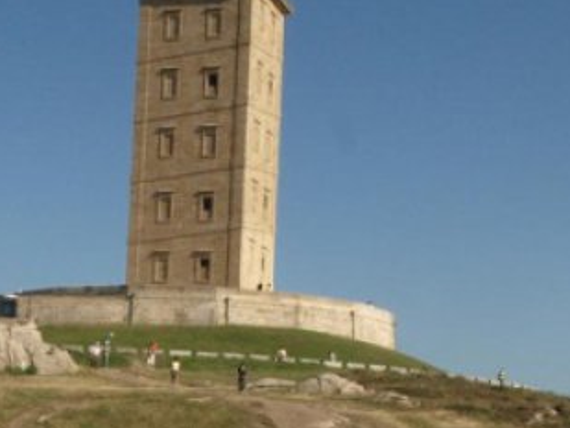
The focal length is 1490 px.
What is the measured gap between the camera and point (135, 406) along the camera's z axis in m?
45.9

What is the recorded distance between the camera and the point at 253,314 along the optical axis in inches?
3087

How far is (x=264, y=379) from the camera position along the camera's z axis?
6049 cm

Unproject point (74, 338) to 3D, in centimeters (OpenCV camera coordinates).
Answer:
(-1027, 610, 7232)

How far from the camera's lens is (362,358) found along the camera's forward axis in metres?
72.7

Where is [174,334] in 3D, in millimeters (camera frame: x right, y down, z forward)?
(-5457, 5976, 73052)

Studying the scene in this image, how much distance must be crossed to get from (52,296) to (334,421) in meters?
36.3

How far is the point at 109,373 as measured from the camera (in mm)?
58583

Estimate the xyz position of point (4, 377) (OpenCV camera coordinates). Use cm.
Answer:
(-1026, 599, 5413)

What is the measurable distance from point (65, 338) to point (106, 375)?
15.1 m

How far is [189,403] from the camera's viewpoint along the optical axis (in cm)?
4622

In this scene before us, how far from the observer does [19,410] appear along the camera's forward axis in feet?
151

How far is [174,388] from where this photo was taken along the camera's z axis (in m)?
53.7

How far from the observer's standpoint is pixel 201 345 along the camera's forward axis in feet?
232
